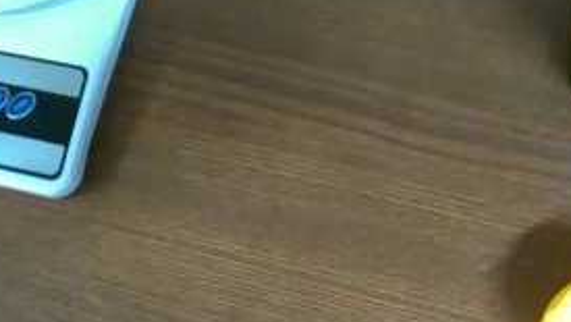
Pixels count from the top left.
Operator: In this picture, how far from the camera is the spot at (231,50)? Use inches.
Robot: 14 in
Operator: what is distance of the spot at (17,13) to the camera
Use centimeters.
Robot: 33 cm
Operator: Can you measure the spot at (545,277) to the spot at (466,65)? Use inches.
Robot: 4 in
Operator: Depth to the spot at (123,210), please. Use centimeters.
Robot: 32 cm
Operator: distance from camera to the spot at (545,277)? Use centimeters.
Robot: 30 cm
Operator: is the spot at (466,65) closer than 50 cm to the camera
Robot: Yep
